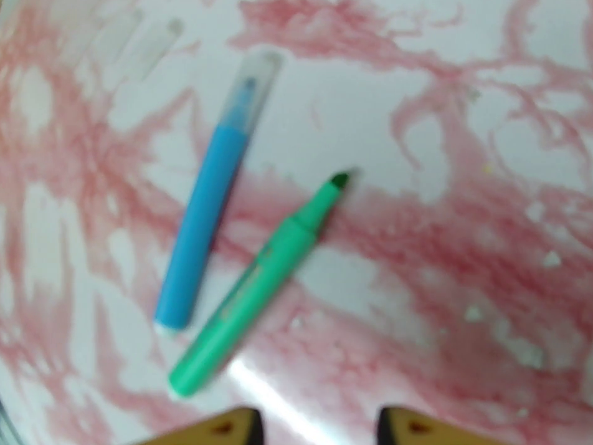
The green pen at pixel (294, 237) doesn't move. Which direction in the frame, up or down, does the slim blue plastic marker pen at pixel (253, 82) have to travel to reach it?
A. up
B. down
B. down
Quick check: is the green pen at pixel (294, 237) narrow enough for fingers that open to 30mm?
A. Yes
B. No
A. Yes
